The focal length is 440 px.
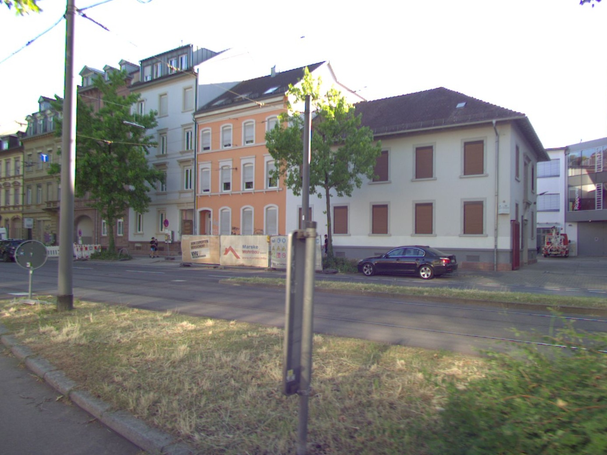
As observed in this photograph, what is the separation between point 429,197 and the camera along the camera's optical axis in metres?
25.0

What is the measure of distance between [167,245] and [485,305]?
3141 cm

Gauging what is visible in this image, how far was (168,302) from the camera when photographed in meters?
11.9

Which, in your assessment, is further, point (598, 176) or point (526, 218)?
point (598, 176)

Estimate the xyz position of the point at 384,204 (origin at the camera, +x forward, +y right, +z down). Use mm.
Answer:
(26673, 4982, -1371)

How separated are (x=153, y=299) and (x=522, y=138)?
926 inches

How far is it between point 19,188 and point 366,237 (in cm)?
4680

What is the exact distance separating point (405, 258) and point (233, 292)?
901 centimetres

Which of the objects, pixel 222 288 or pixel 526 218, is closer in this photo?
pixel 222 288

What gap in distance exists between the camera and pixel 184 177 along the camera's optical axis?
1480 inches

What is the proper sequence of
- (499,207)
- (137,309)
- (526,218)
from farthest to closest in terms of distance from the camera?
(526,218) → (499,207) → (137,309)

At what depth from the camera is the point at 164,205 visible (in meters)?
38.5

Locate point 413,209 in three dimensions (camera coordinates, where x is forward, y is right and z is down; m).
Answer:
(25.57, 6.53, -1.04)

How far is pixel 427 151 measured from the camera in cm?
2526

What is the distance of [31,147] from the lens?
172ft

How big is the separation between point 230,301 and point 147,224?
30.6 m

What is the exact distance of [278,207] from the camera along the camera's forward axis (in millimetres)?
31385

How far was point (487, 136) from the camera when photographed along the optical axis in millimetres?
23348

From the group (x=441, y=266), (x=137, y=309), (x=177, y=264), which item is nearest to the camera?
(x=137, y=309)

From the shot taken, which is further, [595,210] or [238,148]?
[595,210]

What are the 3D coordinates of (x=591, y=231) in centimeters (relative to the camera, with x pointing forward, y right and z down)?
(4511, 3065, 42)

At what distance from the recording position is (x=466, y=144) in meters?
24.0

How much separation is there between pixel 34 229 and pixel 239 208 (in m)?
31.5
